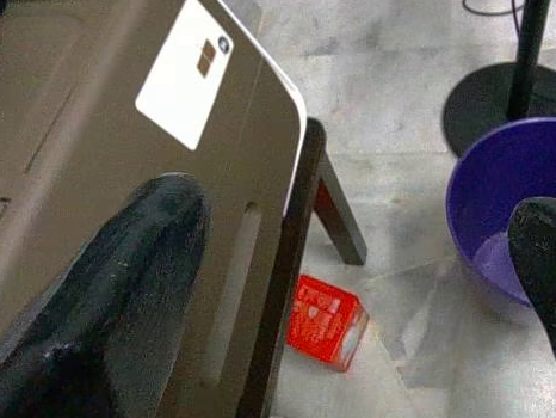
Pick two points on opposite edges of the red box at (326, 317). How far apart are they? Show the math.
Actual size ≈ 11.3 cm
Opposite edges: (310, 358), (338, 288)
Size in the image = √((338 − 310)² + (358 − 288)²) = 75 px
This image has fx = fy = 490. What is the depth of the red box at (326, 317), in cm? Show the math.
Distance = focal length × actual size / size in the image = 490 × 11.3 / 75 = 73.8 cm
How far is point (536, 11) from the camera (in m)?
0.758
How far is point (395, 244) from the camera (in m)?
0.913
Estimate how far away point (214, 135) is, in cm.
33.8
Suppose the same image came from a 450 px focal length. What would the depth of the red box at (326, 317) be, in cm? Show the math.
Distance = focal length × actual size / size in the image = 450 × 11.3 / 75 = 67.8 cm
